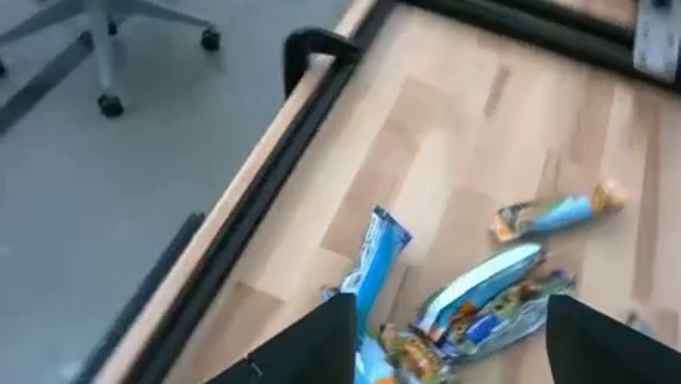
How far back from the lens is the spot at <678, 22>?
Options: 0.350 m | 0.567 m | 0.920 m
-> 0.567 m
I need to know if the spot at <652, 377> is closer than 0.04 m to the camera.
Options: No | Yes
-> No
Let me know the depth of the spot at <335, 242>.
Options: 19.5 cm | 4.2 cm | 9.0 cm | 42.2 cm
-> 42.2 cm
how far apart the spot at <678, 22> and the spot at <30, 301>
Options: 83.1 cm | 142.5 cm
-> 142.5 cm
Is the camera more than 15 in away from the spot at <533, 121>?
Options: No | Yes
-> Yes
